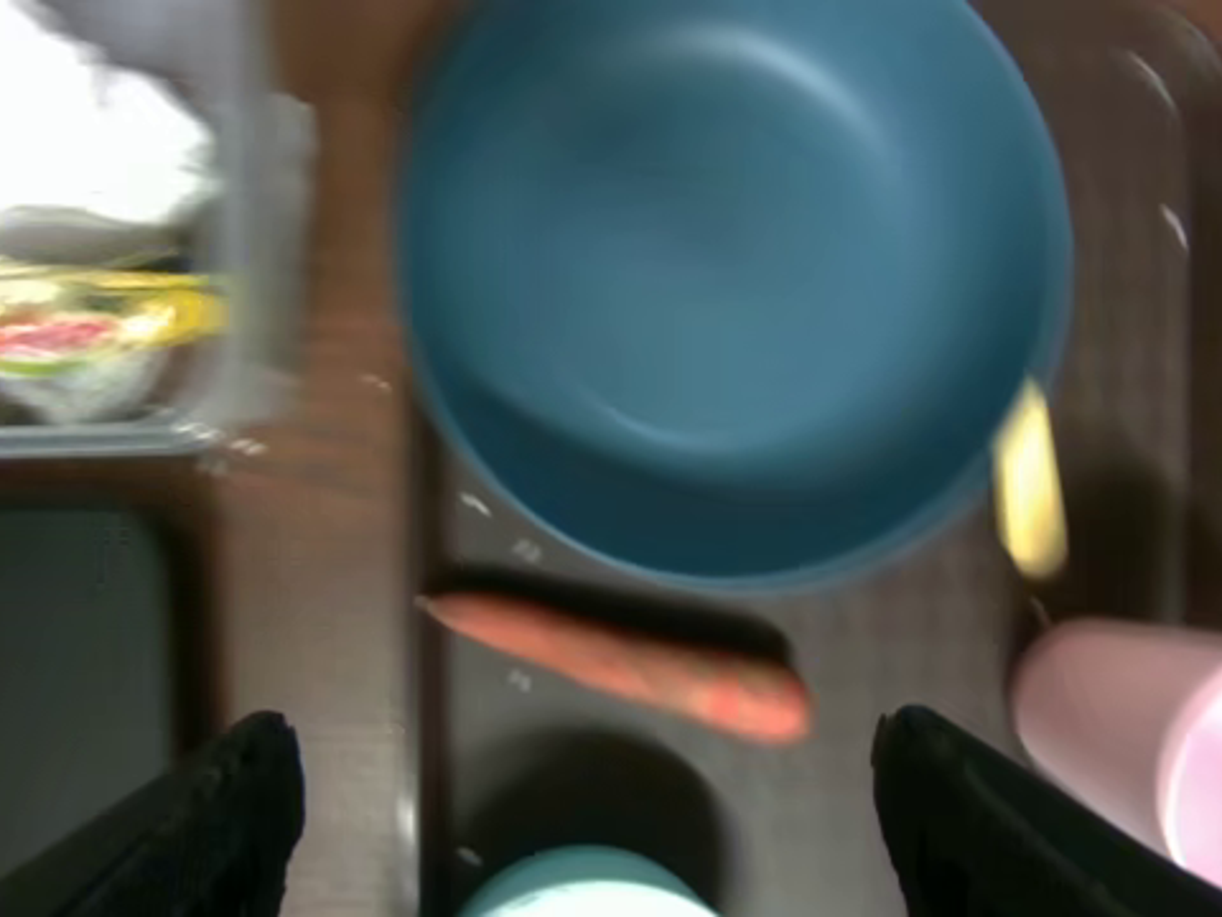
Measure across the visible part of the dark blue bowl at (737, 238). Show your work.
True size ≈ 19.9 cm
Edge pixels: (403, 292), (1067, 292)
Apparent size = 1067 - 403 = 664 px
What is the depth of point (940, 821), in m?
0.073
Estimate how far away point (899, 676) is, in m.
0.297
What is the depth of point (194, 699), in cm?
27.5
